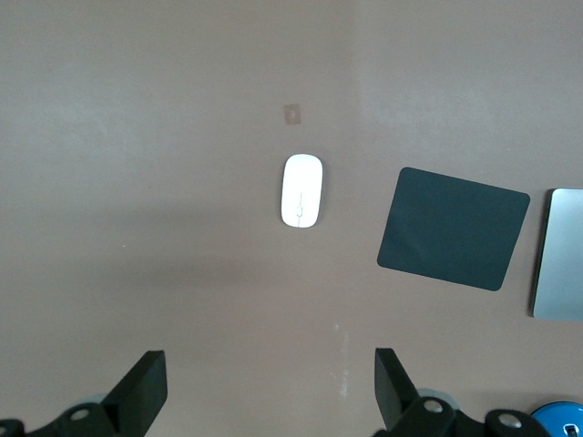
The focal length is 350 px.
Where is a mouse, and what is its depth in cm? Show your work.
Position in the image: (302, 172)
Opposite edges: (299, 227), (304, 153)
Size in pixels = √((304 − 299)² + (227 − 153)²) = 74 px
Physical size ≈ 11.3 cm
Depth = focal length × physical size ÷ size in pixels = 350 × 11.3 ÷ 74 = 53.4 cm
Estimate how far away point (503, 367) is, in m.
0.588
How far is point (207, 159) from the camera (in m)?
0.551
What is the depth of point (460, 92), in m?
0.518
